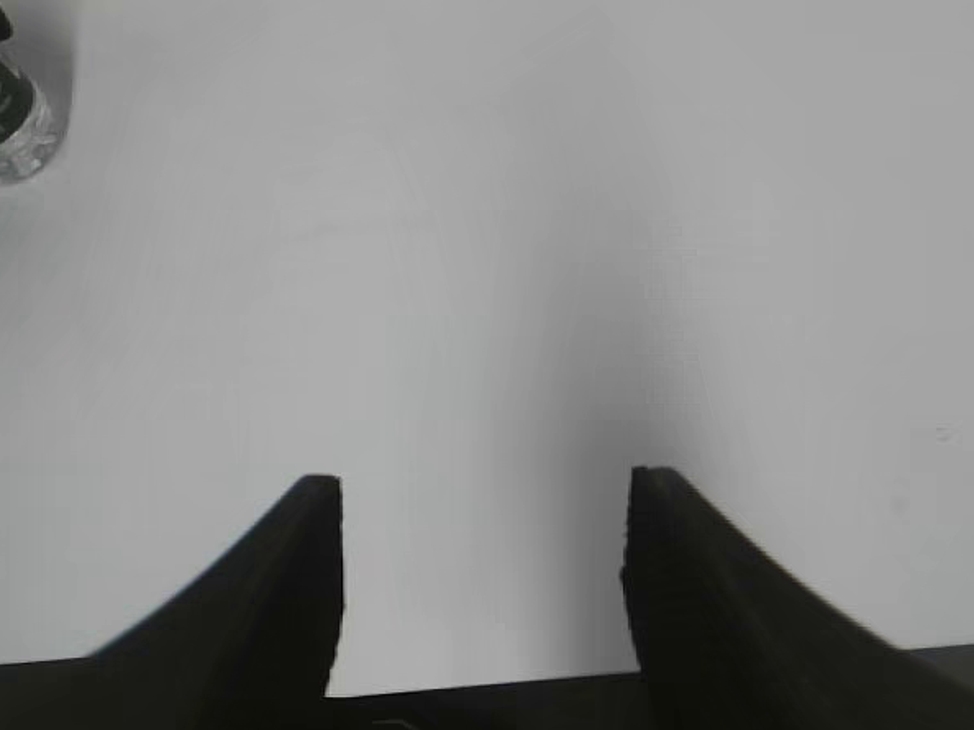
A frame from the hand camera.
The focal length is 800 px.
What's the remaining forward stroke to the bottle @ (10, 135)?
The bottle @ (10, 135) is 29.3 cm ahead.

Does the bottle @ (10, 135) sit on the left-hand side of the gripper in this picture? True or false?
True

